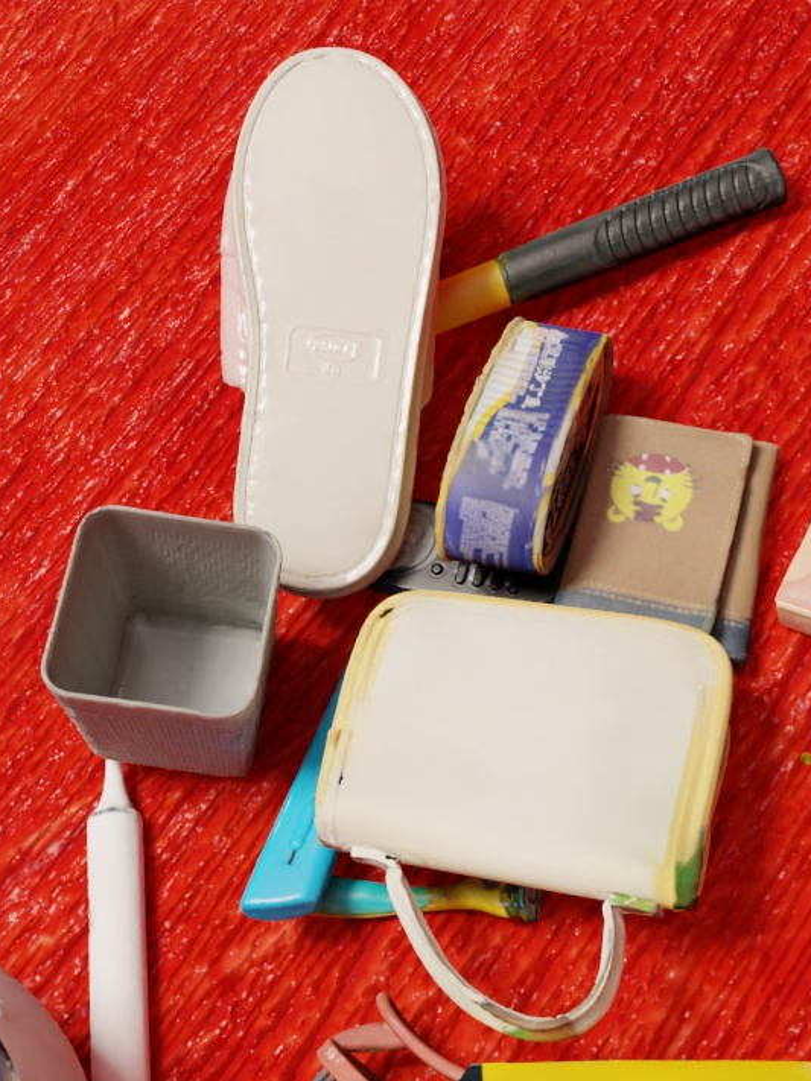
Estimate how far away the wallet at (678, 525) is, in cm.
64.6
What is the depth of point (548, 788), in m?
0.55
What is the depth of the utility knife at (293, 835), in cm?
64.2
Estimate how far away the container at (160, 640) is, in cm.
64.2
